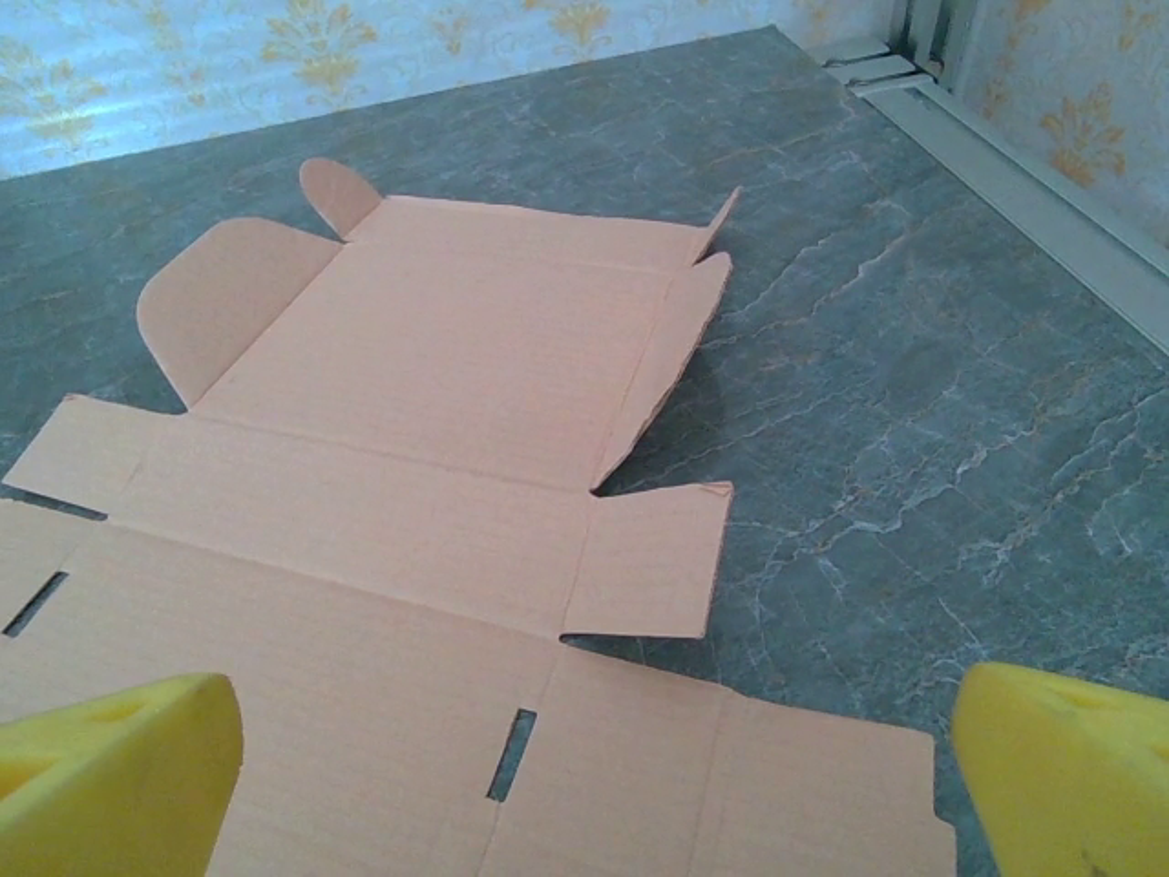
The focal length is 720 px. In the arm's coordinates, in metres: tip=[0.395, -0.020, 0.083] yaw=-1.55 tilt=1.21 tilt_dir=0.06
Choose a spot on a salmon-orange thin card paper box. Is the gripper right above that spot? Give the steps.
Salmon-orange thin card paper box: at (368, 530)
Where the gripper would land: (634, 839)
Error right in the picture ≈ -0.071 m
Error up in the picture ≈ 0.081 m
Picture right, in the arm's axes = (cos(yaw), sin(yaw)) = (cos(-1.55), sin(-1.55)) = (0.021, -1.000)
Picture up, in the arm's axes = (-sin(yaw), cos(yaw)) = (1.000, 0.021)
Move = error right × picture right + error up × picture up = -0.071 × (0.021, -1.000) + 0.081 × (1.000, 0.021) = (0.080, 0.073) m
Target = tip + move = (0.395, -0.020) + (0.080, 0.073) = (0.475, 0.053) m
Distance to move = √(0.080² + 0.073²) = 0.108 m
Lined up (within 0.02 m)? 0.108 ≥ 0.02, so no
